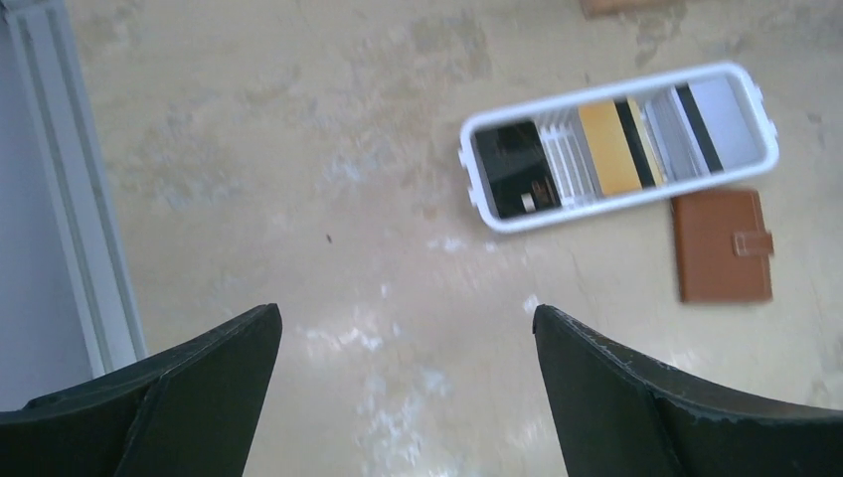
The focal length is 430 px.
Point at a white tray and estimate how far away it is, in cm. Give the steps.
Position in the image: (727, 93)
Opposite edges: (470, 178), (765, 113)
Apparent size = sqrt((765 - 470)**2 + (178 - 113)**2) = 302 px
True size ~ 27.2 cm
Depth = focal length * true size / apparent size = 430 * 27.2 / 302 = 38.7 cm
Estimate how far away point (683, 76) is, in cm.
38.3
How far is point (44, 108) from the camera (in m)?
0.43
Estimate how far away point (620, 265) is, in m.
0.39
